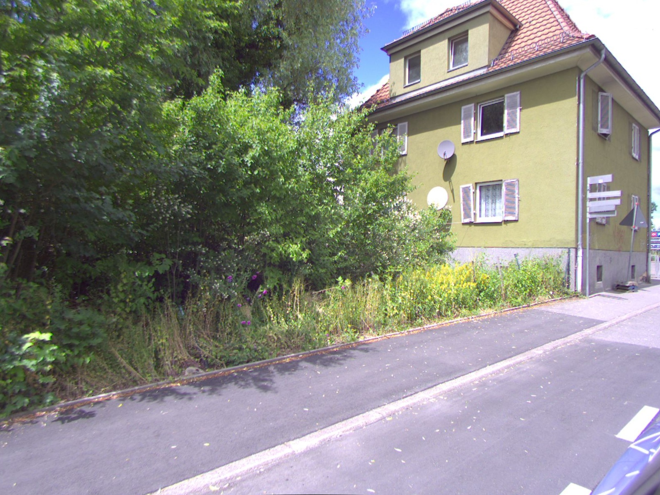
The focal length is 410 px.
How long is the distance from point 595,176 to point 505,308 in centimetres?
575

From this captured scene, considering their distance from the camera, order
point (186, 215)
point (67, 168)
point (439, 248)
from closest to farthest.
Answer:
1. point (67, 168)
2. point (186, 215)
3. point (439, 248)

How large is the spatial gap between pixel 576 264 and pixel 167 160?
11651mm

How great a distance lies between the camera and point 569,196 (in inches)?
484

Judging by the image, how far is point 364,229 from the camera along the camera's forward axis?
29.1 feet

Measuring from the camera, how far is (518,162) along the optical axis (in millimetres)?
13404

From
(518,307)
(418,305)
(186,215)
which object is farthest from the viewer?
(518,307)

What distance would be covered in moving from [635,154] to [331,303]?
1611cm

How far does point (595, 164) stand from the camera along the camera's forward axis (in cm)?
1306

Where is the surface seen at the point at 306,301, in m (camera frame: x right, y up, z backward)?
(-0.38, -0.81, -6.40)

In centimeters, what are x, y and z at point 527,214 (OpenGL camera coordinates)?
(620, 101, -1316)

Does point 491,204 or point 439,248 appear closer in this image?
point 439,248

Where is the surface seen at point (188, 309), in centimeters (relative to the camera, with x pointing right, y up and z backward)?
(-239, -100, -683)

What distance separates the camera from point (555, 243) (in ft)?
41.2

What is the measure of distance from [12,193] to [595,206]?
44.2 ft

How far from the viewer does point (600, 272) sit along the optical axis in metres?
13.7

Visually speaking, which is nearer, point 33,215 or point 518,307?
point 33,215

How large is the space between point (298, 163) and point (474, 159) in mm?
9513

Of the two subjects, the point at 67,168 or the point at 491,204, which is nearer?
the point at 67,168

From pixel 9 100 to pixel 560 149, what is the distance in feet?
43.8

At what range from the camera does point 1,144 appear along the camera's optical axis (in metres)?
3.49

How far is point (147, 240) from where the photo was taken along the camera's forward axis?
5926 mm

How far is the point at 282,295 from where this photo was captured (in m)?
6.68
